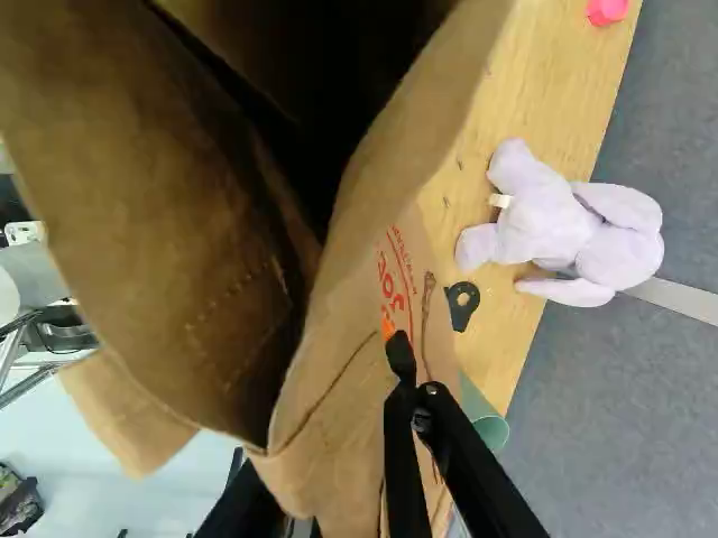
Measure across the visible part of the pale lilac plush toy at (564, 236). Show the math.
True size: about 19.9 cm
Edges: (540, 296), (587, 183)
Size in pixels = sqrt((587 - 540)^2 + (296 - 183)^2) = 122 px
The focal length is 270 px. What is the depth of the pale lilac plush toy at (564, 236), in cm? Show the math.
Depth = focal length * true size / size in pixels = 270 * 19.9 / 122 = 44.0 cm
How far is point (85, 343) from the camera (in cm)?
65.6
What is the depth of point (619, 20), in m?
0.435
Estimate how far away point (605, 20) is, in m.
0.425
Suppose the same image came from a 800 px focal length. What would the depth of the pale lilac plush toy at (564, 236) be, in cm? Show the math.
Depth = focal length * true size / size in pixels = 800 * 19.9 / 122 = 130.5 cm
